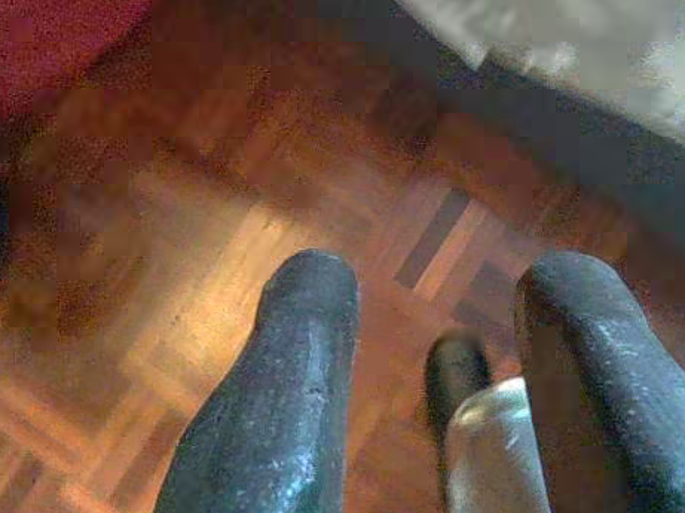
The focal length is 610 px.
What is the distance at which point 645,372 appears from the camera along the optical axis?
0.063 m

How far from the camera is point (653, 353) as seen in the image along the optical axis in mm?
67

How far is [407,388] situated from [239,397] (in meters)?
0.608

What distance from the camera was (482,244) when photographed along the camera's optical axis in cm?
64.4

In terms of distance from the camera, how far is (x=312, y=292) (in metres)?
0.084

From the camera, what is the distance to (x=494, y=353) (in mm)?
628

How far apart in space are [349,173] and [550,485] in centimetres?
60.5

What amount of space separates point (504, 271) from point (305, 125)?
0.914 feet

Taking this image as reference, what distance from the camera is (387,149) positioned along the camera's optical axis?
2.199 ft

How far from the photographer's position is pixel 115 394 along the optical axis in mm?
683

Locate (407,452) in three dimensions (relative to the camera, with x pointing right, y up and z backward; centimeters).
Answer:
(7.2, -21.5, -64.4)

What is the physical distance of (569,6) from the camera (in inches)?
10.57

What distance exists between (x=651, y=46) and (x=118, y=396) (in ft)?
2.060

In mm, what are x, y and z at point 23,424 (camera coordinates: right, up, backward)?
(-356, -188, -692)

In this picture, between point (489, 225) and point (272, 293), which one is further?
point (489, 225)

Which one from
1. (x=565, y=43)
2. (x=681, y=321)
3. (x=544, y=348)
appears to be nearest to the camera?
(x=544, y=348)

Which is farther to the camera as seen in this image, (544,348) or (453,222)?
(453,222)

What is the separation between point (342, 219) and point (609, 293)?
0.594m

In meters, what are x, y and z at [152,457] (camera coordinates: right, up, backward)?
(-0.206, -0.219, -0.665)

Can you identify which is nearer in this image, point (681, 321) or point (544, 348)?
point (544, 348)

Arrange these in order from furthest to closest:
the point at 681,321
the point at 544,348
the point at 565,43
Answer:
the point at 681,321 → the point at 565,43 → the point at 544,348

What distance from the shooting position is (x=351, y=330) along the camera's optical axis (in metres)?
0.084

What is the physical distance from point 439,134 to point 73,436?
53.0 cm
